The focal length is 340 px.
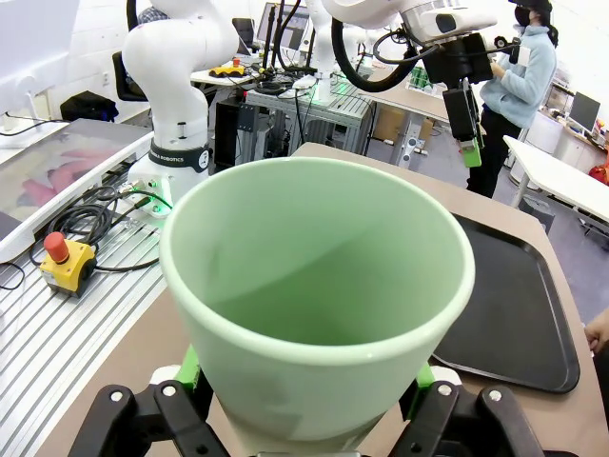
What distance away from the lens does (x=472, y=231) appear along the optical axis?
1.906 ft

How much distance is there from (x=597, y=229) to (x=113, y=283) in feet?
14.333

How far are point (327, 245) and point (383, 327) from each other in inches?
1.51

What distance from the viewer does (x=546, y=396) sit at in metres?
0.314

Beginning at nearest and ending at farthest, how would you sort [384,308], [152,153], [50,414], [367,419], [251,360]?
[251,360] → [367,419] → [384,308] → [50,414] → [152,153]

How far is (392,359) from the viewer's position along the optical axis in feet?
0.198

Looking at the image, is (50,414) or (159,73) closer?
(50,414)

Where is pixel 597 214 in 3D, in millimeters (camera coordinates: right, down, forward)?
(1021, -76, 886)

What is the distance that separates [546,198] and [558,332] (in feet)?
12.145

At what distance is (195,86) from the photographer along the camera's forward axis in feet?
5.950

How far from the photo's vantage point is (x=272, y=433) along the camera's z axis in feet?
0.283

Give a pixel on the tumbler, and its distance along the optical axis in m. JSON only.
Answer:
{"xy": [319, 287], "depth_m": 0.139}

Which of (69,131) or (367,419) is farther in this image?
(69,131)

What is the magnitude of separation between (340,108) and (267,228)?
1.619m

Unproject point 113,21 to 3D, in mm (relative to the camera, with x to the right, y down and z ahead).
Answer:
(-1618, -1816, 2167)

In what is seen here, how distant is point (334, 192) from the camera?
11.8 centimetres

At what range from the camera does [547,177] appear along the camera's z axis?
101.3cm

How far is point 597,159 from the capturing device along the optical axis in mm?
2689
